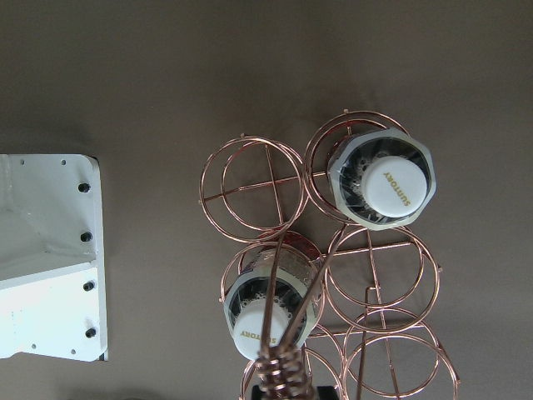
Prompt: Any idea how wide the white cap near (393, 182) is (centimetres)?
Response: 3.2 centimetres

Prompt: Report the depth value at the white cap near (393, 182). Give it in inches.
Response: 7.8 inches

